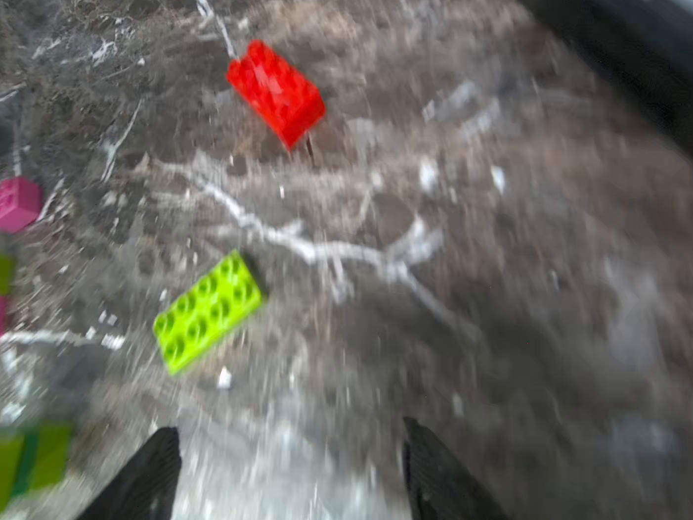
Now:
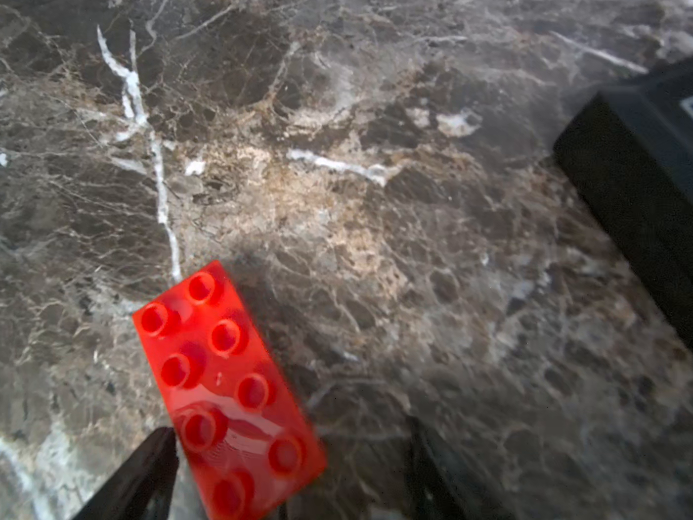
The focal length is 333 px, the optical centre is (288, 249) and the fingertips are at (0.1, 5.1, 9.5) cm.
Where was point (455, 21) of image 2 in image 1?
out of view
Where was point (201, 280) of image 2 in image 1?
[251, 49]
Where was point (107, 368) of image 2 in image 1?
[216, 121]
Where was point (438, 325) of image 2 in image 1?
[377, 38]
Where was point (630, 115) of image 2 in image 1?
out of view
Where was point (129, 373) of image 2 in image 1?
[227, 119]
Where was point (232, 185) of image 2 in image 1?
[264, 22]
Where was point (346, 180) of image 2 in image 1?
out of view
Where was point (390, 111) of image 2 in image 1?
out of view
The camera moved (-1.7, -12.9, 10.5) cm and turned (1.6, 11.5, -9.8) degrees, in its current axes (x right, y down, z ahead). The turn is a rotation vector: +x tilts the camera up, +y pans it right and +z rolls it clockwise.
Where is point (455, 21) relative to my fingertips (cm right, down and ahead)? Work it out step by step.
Match in image 1: out of view, so can't triangulate
Depth by eye: about 15.3 cm
Right of the camera: about 7.7 cm
Down from the camera: about -9.8 cm
From the fingertips = (right, down, depth) - fingertips = (7.7, -9.8, 15.3) - (0.1, 5.1, 9.5) = (7.6, -14.9, 5.8) cm
Is that point where the fingertips would close? no
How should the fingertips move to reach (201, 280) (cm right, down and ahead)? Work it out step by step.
Match in image 1: (251, 49)
Lens distortion: small, but non-square pixels can throw off triangulation
Depth by eye: about 10.3 cm
Right of the camera = (x - centre x) * depth / focal length = (201 - 288) * 10.3 / 333 = -2.7 cm
Down from the camera = (y - centre y) * depth / focal length = (280 - 249) * 10.3 / 333 = 1.0 cm
From the fingertips = (right, down, depth) - fingertips = (-2.7, 1.0, 10.3) - (0.1, 5.1, 9.5) = (-2.8, -4.1, 0.8) cm
Is that point where the fingertips would close? no
